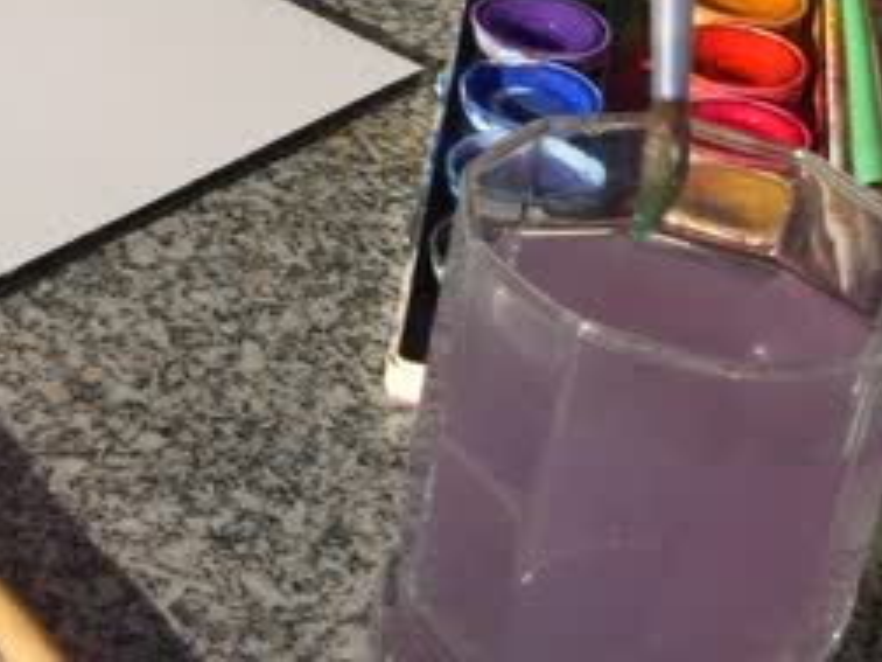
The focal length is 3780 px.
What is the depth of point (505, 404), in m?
0.707
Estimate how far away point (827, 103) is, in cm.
87.4
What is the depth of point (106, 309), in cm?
83.1
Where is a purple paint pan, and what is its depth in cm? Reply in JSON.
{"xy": [540, 29], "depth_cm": 88.8}
